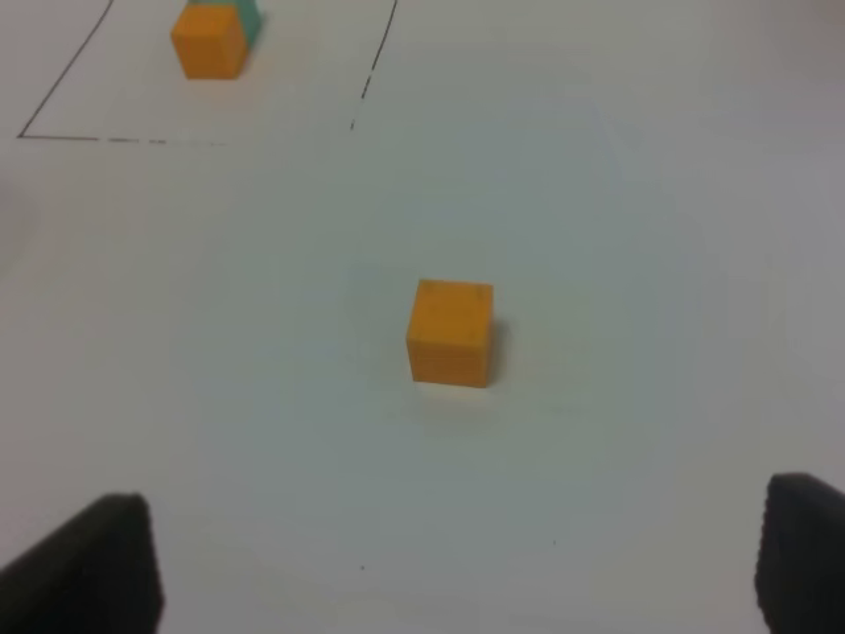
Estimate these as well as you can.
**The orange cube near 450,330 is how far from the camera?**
roughly 15.3 in

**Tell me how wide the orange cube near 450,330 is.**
roughly 1.7 in

